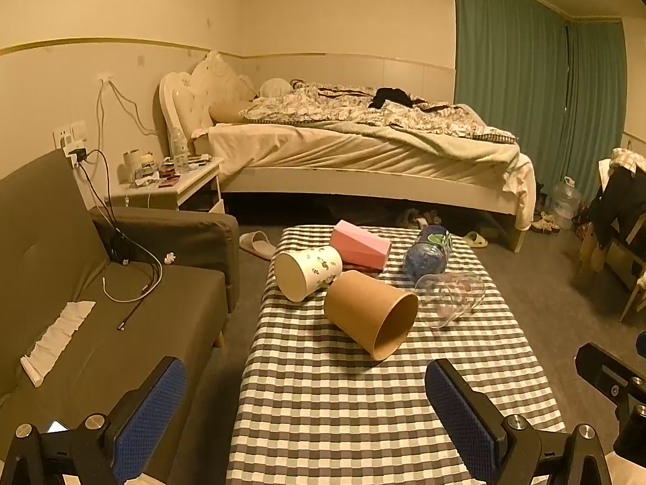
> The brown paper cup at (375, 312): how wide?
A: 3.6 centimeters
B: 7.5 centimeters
B
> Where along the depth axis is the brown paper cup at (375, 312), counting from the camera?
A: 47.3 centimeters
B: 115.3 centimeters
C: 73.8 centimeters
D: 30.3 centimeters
D
